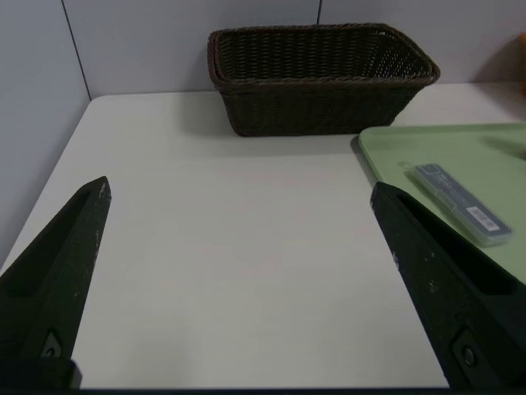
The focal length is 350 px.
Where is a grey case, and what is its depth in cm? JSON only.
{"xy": [462, 203], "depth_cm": 38.2}
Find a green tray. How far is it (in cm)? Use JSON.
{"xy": [416, 146], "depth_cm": 48.9}
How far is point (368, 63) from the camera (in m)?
0.586
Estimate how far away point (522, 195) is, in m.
0.408
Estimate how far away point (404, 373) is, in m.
0.271
